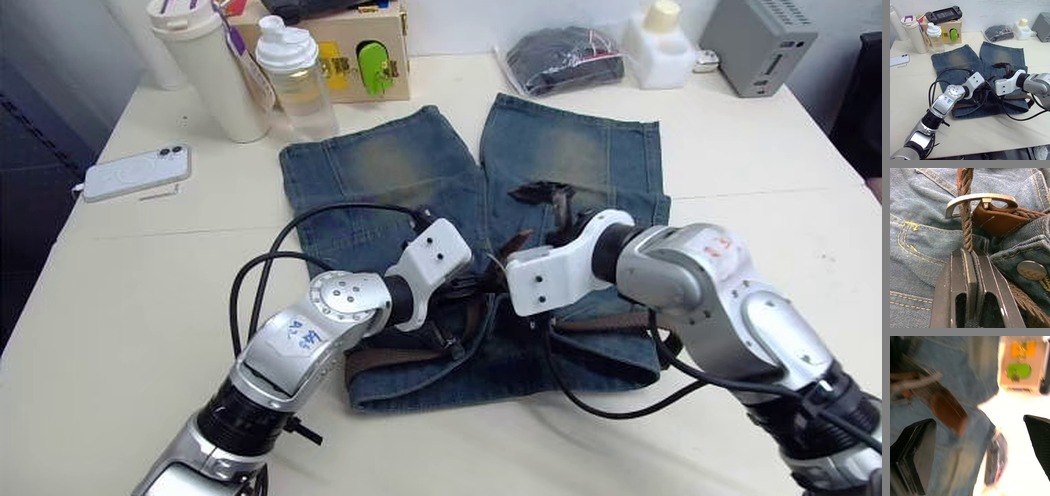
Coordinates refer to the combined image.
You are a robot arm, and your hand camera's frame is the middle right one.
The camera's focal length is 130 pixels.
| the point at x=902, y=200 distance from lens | 163 mm |
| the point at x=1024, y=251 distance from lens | 77 mm |
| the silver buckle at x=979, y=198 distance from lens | 75 mm |
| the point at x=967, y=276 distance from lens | 64 mm |
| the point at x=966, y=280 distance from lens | 62 mm |
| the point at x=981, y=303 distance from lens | 62 mm |
